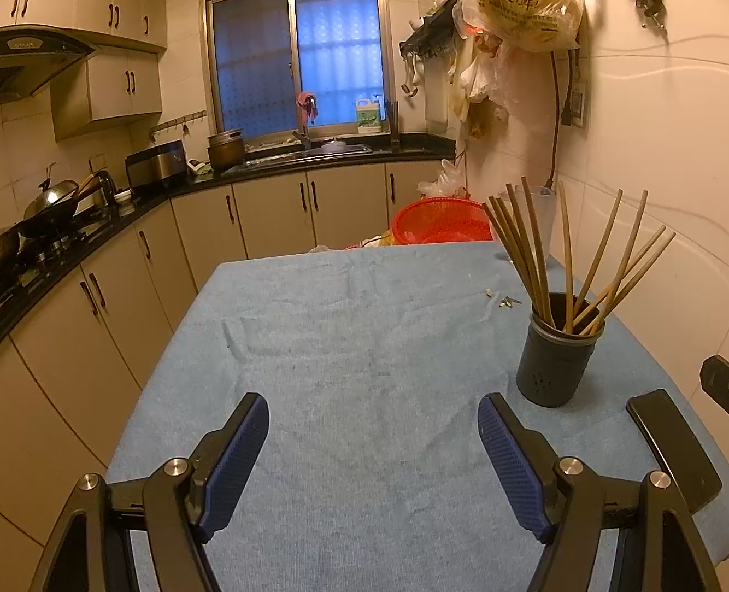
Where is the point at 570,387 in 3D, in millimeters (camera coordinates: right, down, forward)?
(216, 94, 295)

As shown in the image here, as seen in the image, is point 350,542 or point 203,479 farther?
point 350,542

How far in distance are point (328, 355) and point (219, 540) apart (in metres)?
0.26

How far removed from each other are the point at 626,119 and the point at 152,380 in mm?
898

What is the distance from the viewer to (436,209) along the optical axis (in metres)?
1.08

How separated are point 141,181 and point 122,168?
0.54m

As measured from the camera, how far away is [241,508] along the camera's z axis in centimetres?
23.8

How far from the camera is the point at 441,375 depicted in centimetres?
37.2

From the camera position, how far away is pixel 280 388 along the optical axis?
1.209ft

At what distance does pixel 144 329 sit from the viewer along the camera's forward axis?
1190 millimetres

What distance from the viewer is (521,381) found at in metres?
0.33

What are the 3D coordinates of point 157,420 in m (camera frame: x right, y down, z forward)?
(-0.246, 0.144, 0.322)

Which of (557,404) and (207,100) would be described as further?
(207,100)

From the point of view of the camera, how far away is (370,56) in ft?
5.81

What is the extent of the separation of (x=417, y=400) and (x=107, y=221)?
1.45 meters

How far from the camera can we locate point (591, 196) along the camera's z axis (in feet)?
1.94

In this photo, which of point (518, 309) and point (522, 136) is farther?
point (522, 136)

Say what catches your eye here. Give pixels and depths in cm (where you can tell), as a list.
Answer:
- cloth-covered table (356,360): 40.3 cm
- red basket (440,221): 109.7 cm
- black phone (675,447)
- dark round utensil holder (560,363): 27.9 cm
